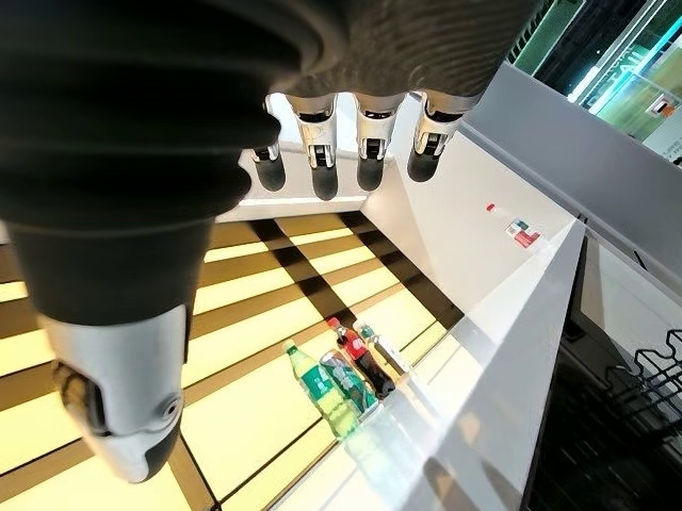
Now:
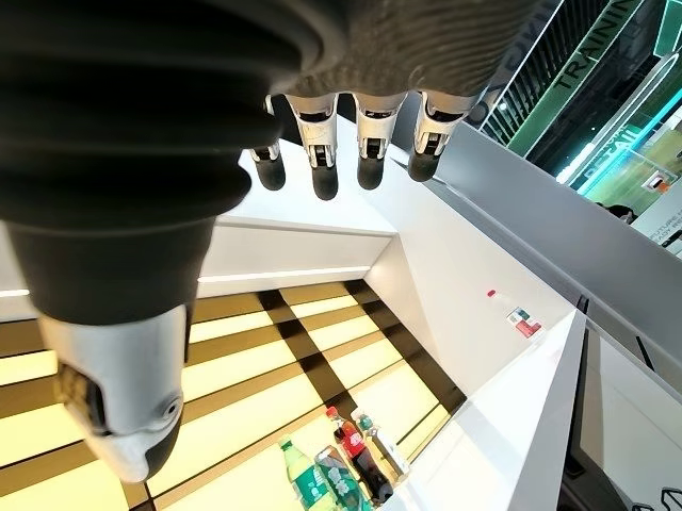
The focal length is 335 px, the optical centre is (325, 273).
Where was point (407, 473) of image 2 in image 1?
[408, 372]
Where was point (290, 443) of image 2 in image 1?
[295, 347]
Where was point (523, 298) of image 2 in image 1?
[523, 210]
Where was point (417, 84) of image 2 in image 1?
on the gripper
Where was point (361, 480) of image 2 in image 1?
[366, 380]
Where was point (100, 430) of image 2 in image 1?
on the gripper
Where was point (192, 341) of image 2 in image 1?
hidden
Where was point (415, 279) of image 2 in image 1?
[413, 204]
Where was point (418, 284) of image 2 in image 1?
[416, 210]
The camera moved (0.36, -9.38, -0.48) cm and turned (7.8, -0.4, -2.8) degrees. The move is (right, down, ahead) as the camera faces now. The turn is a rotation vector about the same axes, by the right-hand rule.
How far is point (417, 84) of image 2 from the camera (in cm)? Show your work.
Same point in image 1: it moves with the camera, so can't triangulate
Estimated depth: about 9.1 cm
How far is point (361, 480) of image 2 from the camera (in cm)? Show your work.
Same point in image 1: (366, 380)
Lens distortion: small
With the camera's turn undone = (366, 380) rotated by (-7.8, 0.4, 2.8) degrees = (364, 435)
Disparity in y = 435 - 480 = -45 px
Pixels from centre = 435 - 273 = 162 px
Depth = (focal length * move down - pixels from centre * move ahead) / disparity = (335 * (-9.38) - 162 * (-0.48)) / (-45) = (-3142.3 - (-77.76)) / (-45) = -3064.54 / (-45) = 68.1 cm
